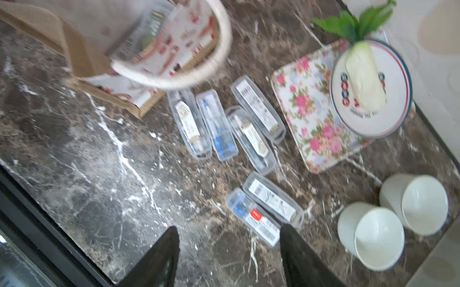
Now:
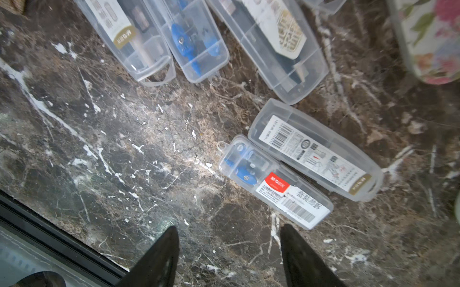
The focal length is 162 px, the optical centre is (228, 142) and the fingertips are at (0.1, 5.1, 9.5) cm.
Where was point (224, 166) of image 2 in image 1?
[228, 204]
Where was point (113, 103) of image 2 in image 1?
[172, 164]
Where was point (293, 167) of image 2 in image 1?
[263, 206]
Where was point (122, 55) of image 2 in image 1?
[190, 144]
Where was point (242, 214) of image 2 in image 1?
[234, 240]
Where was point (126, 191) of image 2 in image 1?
[160, 221]
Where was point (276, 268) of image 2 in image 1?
[252, 286]
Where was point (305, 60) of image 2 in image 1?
[268, 157]
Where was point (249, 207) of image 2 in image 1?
[239, 234]
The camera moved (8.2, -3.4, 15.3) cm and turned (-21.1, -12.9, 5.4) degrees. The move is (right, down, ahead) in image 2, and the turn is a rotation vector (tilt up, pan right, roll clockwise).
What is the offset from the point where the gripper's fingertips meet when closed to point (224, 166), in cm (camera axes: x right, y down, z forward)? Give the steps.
Match in image 1: (228, 204)
Lens distortion: small
Corrected for the turn = (228, 204) rotated by (21.1, 12.9, -5.4) degrees = (267, 140)
Parallax in x = 267 - 224 = 43 px
Pixels from centre = 267 - 228 = 39 px
Depth = (focal length · move right - pixels from centre · move ahead) / parallax = (162 · 8.2 - 39 · 15.3) / 43 = (1328.4 - 596.7) / 43 = 731.7 / 43 = 17.0 cm
Right of the camera ≈ -0.5 cm
Down from the camera ≈ 2.3 cm
Offset = (right, down, depth) - fingertips = (-0.5, 2.3, 17.0) - (0.1, 5.1, 9.5) = (-0.6, -2.8, 7.5) cm
Between the fingers? no
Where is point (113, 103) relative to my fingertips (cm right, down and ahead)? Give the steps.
Match in image 1: (172, 164)
Lens distortion: small
Corrected for the turn = (172, 164) rotated by (21.1, 12.9, -5.4) degrees = (210, 107)
Parallax in x = 210 - 113 = 97 px
Pixels from centre = 210 - 228 = -18 px
Depth = (focal length · move right - pixels from centre · move ahead) / parallax = (162 · 8.2 - (-18) · 15.3) / 97 = (1328.4 - (-275.4)) / 97 = 1603.8 / 97 = 16.5 cm
Right of the camera ≈ -11.8 cm
Down from the camera ≈ -3.7 cm
Offset = (right, down, depth) - fingertips = (-11.8, -3.7, 16.5) - (0.1, 5.1, 9.5) = (-11.9, -8.8, 7.0) cm
Between the fingers? no
